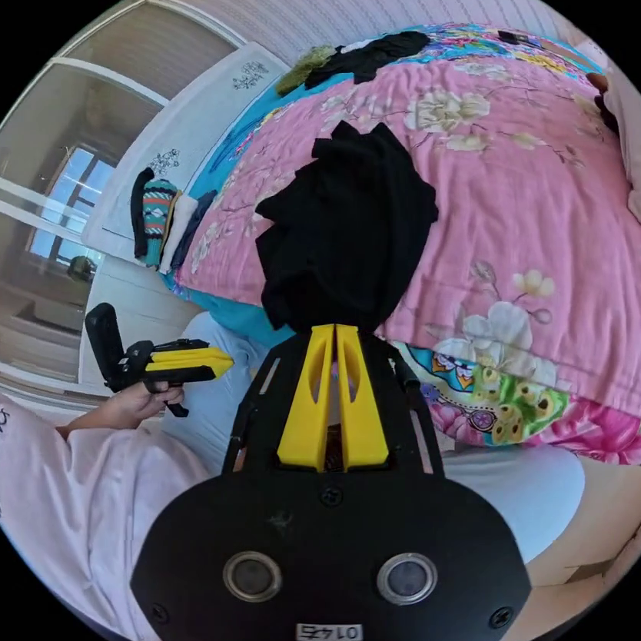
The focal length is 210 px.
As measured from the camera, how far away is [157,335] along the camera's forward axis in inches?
50.59

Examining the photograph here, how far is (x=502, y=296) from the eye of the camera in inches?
6.79

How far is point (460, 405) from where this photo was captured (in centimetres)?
22.4

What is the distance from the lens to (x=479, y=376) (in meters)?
0.194

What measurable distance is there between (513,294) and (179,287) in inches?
43.89

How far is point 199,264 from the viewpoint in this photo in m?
0.632

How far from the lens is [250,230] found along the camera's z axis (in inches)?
18.96

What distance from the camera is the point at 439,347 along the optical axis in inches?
8.44

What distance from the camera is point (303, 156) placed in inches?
17.96

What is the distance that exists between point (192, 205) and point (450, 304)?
988mm

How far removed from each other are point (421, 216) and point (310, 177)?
0.801ft

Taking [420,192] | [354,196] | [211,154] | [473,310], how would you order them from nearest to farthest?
[473,310] → [420,192] → [354,196] → [211,154]

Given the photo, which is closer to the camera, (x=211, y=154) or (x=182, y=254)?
(x=182, y=254)

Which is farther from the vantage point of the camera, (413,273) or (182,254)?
(182,254)

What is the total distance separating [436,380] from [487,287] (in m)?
0.123

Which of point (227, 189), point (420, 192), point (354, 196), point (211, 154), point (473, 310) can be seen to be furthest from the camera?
point (211, 154)

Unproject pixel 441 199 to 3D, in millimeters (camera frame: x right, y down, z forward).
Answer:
(160, -164, 235)

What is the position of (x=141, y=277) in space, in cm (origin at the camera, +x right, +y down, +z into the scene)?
(-118.1, -28.6, 112.6)

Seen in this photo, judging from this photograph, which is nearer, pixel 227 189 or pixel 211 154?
pixel 227 189

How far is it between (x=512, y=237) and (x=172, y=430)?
640mm

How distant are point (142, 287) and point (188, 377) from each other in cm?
140.3

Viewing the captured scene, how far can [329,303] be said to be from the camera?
0.954 ft

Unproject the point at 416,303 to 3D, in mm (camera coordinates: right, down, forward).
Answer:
(111, -20, 234)
